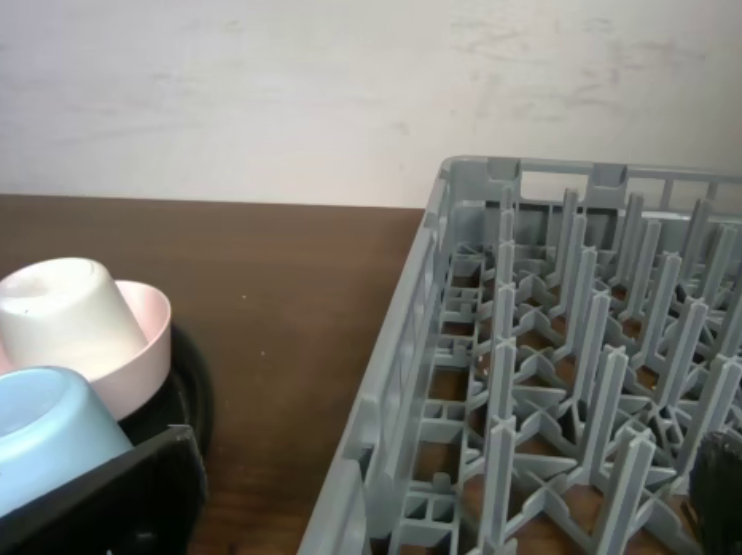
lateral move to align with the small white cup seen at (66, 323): 215 mm left.
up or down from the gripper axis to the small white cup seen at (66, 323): Down.
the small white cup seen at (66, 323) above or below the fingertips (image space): Above.
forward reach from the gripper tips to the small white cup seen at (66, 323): 175 mm.
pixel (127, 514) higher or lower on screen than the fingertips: Lower.
